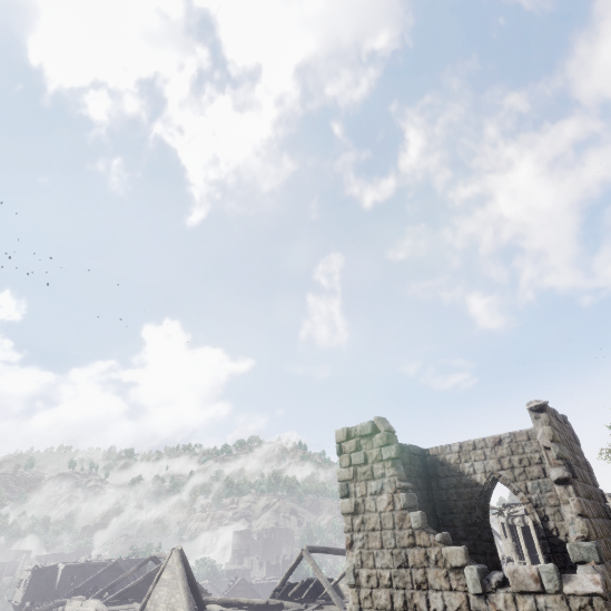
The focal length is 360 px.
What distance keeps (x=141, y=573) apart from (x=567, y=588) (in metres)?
53.0

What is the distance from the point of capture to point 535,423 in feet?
32.3

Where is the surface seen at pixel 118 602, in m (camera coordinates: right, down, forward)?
(-13.95, 22.52, 28.05)

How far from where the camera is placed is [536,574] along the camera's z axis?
7331 millimetres

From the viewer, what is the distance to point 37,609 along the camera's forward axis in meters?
31.8

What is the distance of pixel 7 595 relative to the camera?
252ft

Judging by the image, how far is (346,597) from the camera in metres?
27.2

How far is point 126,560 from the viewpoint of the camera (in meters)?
44.6

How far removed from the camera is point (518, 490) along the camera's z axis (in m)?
12.5

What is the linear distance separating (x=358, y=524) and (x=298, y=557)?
64.6 feet

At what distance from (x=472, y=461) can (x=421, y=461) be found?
6.51 feet

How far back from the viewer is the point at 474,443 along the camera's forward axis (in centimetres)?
1413

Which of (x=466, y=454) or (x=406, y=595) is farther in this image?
(x=466, y=454)

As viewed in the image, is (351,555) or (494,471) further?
(494,471)

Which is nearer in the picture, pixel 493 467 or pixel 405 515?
pixel 405 515

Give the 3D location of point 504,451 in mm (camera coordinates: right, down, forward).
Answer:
(7541, 5596, 13313)

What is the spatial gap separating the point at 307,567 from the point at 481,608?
234 ft

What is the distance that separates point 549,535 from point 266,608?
20511 mm

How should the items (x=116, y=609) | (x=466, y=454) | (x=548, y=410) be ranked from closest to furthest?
1. (x=548, y=410)
2. (x=466, y=454)
3. (x=116, y=609)

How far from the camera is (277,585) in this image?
88.1 feet

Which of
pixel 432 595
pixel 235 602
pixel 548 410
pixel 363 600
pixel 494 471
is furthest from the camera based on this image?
pixel 235 602

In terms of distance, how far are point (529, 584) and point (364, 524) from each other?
417 centimetres

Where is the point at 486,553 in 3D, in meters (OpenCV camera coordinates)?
(6.38, 8.77, 12.50)
